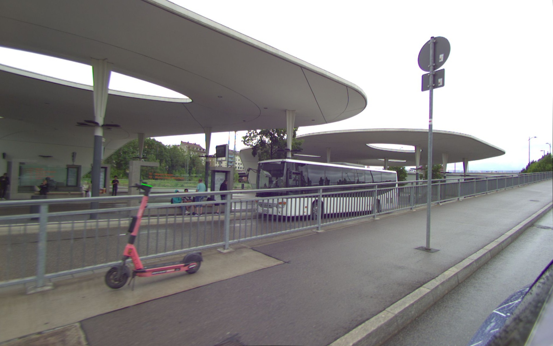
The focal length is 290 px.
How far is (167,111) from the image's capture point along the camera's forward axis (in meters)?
22.7

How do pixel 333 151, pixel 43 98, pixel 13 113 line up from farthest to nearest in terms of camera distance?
pixel 333 151, pixel 13 113, pixel 43 98

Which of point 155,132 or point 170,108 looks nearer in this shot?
point 170,108

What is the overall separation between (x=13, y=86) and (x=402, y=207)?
22567 mm

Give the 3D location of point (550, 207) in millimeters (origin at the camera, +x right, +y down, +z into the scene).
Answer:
(10296, 1336, 10599)

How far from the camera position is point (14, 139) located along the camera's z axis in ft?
111

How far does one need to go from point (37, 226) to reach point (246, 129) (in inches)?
800

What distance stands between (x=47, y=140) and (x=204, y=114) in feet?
85.0

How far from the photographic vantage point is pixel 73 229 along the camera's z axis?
10361 millimetres

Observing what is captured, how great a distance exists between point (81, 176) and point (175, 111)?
2424 centimetres

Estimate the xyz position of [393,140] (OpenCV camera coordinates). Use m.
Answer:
(13.76, -3.15, 32.55)

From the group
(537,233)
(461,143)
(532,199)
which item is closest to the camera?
(537,233)

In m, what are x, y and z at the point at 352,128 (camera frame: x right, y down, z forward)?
(8.60, -4.28, 30.97)

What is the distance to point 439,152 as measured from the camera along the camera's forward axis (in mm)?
43880

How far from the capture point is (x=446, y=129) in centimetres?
3009

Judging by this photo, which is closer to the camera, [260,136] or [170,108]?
[170,108]

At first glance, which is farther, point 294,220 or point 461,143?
point 461,143

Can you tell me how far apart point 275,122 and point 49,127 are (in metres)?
25.0

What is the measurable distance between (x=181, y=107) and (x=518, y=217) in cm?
2073

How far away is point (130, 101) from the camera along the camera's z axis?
68.9 ft

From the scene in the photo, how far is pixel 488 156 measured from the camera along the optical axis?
151ft

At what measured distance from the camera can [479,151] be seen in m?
40.7

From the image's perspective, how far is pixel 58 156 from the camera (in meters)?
36.6
